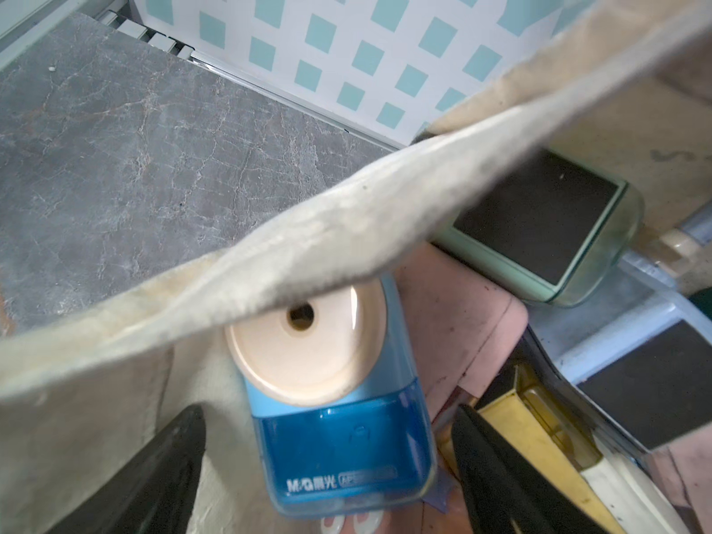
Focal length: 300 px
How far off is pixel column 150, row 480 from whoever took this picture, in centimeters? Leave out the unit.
6.5
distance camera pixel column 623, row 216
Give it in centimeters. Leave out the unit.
12.3
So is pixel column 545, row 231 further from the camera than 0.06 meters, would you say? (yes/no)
Yes.
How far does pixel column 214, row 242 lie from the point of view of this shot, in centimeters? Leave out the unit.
21.4
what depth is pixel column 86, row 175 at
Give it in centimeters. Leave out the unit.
19.4
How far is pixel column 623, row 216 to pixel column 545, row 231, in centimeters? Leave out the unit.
2.7
